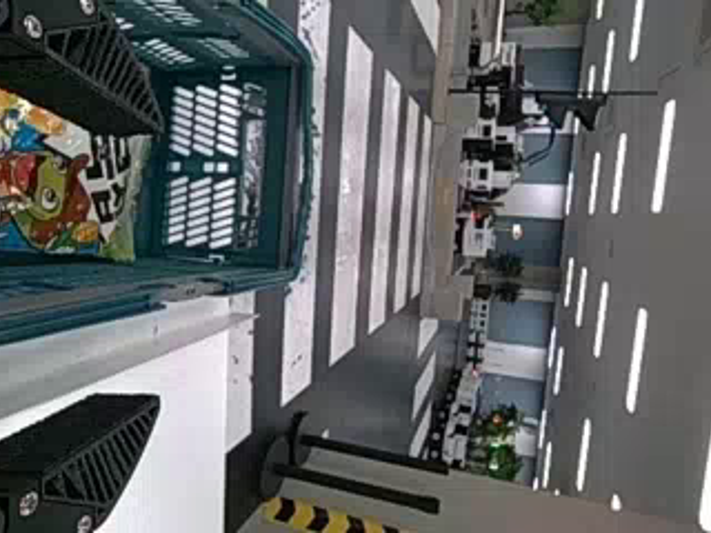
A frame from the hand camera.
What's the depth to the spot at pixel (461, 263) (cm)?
It's about 978.1 cm away.
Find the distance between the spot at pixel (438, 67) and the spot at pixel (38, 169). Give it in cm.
My estimate is 649.3 cm.
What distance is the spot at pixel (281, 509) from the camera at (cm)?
It's roughly 251.7 cm from the lens.
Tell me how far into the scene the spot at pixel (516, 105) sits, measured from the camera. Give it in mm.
Its depth is about 9429 mm.
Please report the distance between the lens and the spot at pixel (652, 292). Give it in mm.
Depth: 5550 mm.
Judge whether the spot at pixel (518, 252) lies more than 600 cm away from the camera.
Yes.
